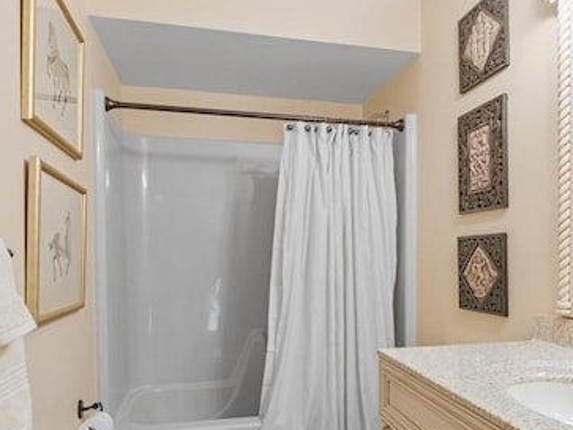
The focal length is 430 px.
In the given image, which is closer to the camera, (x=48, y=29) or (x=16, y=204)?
(x=16, y=204)

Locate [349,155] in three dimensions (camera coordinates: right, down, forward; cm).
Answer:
(32, -29, 218)

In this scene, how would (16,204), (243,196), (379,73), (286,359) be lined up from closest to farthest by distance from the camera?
1. (16,204)
2. (286,359)
3. (379,73)
4. (243,196)

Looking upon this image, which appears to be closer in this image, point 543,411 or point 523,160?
point 543,411

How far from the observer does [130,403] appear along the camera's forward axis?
8.01 ft

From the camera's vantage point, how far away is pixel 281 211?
2.10m

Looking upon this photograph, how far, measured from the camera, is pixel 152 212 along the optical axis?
280 cm

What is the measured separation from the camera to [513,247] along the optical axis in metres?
1.45

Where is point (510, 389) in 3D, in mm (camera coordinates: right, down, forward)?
(501, 390, 895)

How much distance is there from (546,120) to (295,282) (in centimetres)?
122

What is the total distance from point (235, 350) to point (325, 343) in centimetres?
99

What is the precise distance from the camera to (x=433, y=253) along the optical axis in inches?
77.5

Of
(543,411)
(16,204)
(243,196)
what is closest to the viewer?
(543,411)

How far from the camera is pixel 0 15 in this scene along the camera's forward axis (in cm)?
111

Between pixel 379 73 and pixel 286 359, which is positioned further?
pixel 379 73

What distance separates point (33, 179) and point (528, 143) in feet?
4.97

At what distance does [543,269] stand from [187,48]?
73.9 inches

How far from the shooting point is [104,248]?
6.62ft

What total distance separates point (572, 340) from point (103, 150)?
1.98 meters

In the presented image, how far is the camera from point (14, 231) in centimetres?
114

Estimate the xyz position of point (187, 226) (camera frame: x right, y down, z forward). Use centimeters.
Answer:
(-64, 9, 285)

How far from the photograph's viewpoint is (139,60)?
94.9 inches

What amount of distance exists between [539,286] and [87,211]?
69.2 inches
